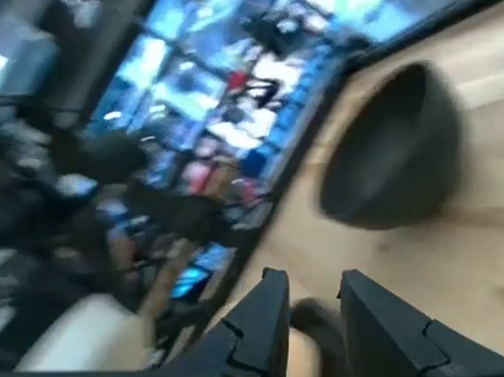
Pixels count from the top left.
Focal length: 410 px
For someone looking through this camera's viewfinder, is the dark round bowl seen at x=392, y=172 on their right or left?
Answer: Right
Which side of the frame, right or left, holds the dark round bowl seen at x=392, y=172?
Answer: Right
